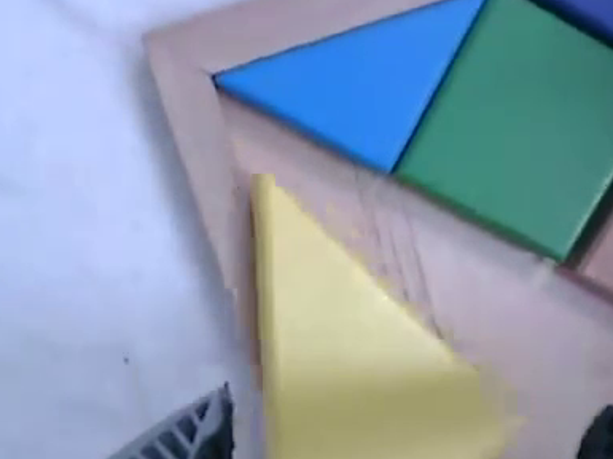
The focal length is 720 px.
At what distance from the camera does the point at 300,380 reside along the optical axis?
12.2 centimetres

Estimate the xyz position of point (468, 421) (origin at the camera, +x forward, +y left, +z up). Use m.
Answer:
(0.124, -0.028, -0.033)

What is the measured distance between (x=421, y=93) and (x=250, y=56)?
0.03 meters

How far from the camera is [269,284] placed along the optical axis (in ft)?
0.40

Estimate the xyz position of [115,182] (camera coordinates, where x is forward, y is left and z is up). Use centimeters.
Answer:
(13.6, 3.6, 0.9)

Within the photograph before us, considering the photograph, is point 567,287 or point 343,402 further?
point 567,287

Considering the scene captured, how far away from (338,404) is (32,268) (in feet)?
0.21

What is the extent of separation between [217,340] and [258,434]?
0.02 m

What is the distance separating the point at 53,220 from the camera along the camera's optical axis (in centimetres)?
13.6

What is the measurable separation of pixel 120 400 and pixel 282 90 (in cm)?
6.9

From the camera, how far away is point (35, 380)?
13.9 cm

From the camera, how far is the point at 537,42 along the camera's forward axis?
5.02 inches

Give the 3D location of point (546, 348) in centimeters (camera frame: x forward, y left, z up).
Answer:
(14.4, -4.8, -2.4)

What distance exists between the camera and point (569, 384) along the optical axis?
145mm

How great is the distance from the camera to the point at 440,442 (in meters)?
0.12

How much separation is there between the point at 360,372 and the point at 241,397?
0.03 meters

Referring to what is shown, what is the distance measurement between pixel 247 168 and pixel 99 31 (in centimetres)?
3.6

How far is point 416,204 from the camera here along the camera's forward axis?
139 mm

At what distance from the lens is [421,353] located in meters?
0.12
